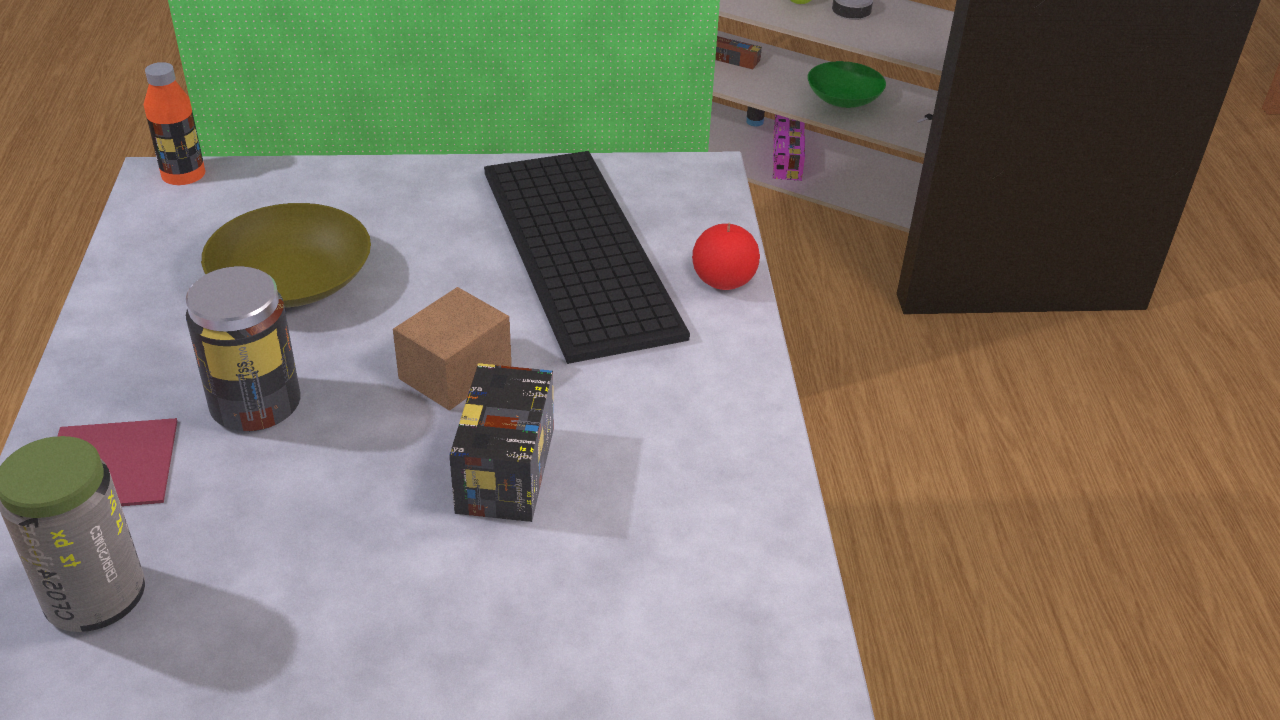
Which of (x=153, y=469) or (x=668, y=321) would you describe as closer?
(x=153, y=469)

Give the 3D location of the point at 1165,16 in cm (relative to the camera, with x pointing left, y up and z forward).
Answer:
(-91.6, 59.9, 227.7)

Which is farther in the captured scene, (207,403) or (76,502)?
(207,403)

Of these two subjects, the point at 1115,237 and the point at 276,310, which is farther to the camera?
the point at 1115,237

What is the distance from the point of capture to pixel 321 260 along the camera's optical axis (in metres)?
1.415

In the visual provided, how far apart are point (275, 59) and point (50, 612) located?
1047mm

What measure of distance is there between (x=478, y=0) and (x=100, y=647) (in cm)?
109.6

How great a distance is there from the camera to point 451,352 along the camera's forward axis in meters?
1.214

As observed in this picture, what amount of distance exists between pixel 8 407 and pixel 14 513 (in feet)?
5.264

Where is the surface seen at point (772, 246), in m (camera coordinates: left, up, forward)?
(-0.289, 0.248, 2.854)

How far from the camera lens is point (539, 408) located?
1.147 metres

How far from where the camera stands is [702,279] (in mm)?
1389

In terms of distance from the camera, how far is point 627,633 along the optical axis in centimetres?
105.9

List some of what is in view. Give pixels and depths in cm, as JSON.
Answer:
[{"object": "bowl", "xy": [293, 248], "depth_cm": 142.8}, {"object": "box", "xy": [502, 442], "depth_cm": 111.4}]

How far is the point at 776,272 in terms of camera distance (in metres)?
2.783

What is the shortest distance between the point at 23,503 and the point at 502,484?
0.371 meters

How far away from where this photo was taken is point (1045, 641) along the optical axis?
207.3 cm

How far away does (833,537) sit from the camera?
222.4 centimetres
